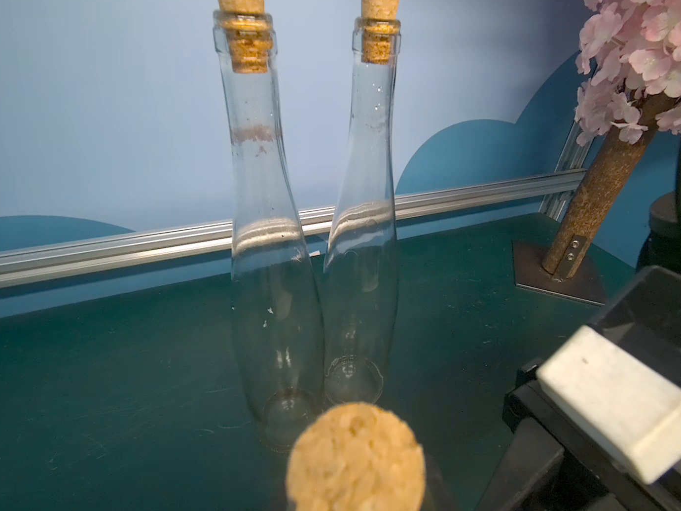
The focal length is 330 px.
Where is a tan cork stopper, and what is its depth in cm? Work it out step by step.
Location: (356, 474)
Opposite edges: (286, 475), (424, 475)
Span in the image = 424 - 286 = 138 px
Physical span ≈ 3.0 cm
Distance = focal length * physical span / span in the image = 330 * 3.0 / 138 = 7.2 cm
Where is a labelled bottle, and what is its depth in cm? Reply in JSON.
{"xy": [277, 309], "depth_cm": 21.9}
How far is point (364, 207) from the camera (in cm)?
23.4
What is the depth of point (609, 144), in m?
0.449
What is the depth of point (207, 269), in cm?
51.7
